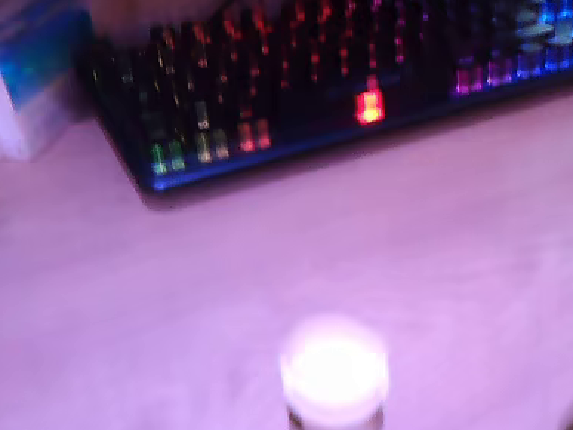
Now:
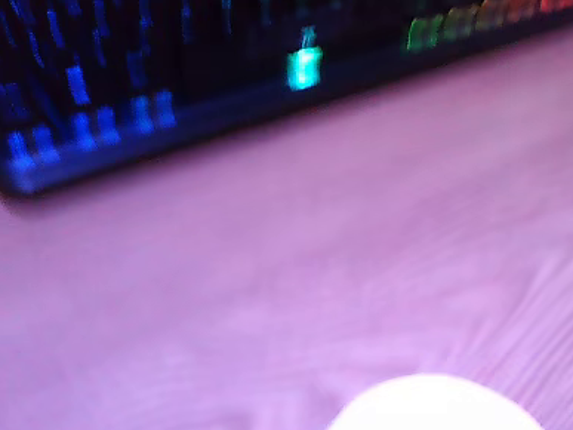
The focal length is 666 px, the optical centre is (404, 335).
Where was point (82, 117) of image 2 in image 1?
[203, 137]
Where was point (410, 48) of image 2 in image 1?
[459, 91]
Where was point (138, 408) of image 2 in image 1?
[226, 339]
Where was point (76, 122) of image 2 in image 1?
[199, 140]
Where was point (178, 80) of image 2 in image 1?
[274, 113]
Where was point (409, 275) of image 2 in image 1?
[438, 261]
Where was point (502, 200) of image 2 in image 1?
[523, 210]
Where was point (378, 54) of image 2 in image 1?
[431, 95]
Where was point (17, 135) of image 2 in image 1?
[157, 146]
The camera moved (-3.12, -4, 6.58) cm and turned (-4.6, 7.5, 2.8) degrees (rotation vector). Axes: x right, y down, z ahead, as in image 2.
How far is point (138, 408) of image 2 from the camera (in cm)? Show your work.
Same point in image 1: (226, 339)
Lens distortion: small
Without the rotation = (226, 339) rotated by (4.6, -7.5, -2.8) degrees = (127, 296)
Parallax in y = 296 - 408 = -112 px
Pixels from centre = 296 - 335 = -39 px
Depth = (focal length * move down - pixels from centre * move ahead) / parallax = (666 * (-4) - (-39) * 6.58) / (-112) = (-2664 - (-256.62)) / (-112) = -2407.38 / (-112) = 21.5 cm
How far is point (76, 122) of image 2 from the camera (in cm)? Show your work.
Same point in image 1: (199, 140)
Lens distortion: small
Without the rotation = (199, 140) rotated by (4.6, -7.5, -2.8) degrees = (80, 82)
Parallax in y = 82 - 122 = -40 px
Pixels from centre = 82 - 335 = -253 px
Depth = (focal length * move down - pixels from centre * move ahead) / parallax = (666 * (-4) - (-253) * 6.58) / (-40) = (-2664 - (-1664.74)) / (-40) = -999.26 / (-40) = 25.0 cm
